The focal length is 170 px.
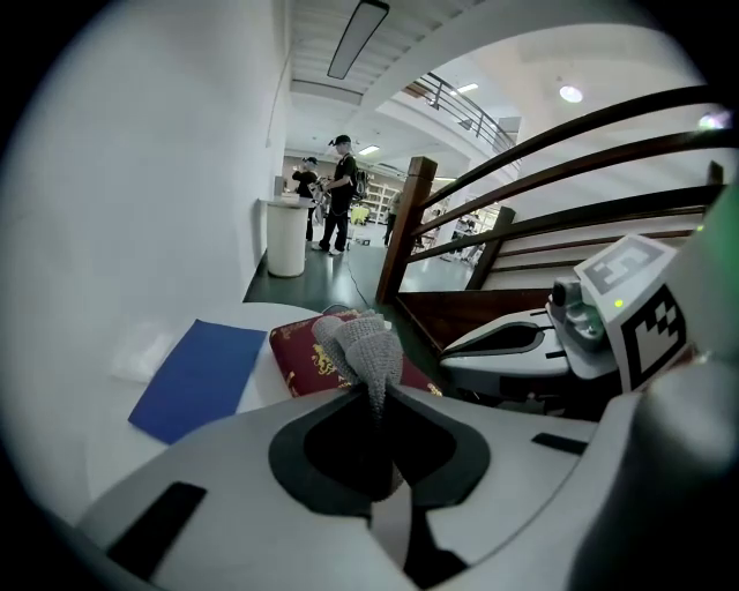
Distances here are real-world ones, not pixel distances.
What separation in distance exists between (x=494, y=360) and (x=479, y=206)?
97.0 centimetres

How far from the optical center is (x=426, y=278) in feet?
8.88

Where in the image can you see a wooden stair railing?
[546, 178]

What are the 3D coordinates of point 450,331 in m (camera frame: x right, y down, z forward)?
(0.535, 0.229, 1.116)

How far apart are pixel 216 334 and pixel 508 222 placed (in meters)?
2.62

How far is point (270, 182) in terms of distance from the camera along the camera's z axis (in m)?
1.94

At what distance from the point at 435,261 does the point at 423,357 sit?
3.02 meters

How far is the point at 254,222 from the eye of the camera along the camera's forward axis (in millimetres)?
1394

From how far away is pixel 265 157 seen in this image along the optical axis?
4.545 ft

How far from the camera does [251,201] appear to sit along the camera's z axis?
120.4 centimetres

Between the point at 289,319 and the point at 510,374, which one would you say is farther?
the point at 289,319

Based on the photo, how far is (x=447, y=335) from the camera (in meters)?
1.14

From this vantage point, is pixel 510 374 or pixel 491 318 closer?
pixel 510 374

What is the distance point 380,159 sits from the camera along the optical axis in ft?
14.72

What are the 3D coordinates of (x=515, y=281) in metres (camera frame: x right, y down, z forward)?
(1.695, -0.203, 1.722)

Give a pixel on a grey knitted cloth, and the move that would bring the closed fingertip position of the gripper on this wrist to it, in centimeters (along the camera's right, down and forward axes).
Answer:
(363, 351), offset (-1.3, -2.3, -1.2)

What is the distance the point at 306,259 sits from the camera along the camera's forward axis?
224.3cm

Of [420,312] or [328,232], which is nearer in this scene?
[420,312]

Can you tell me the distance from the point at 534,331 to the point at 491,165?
3.298 ft
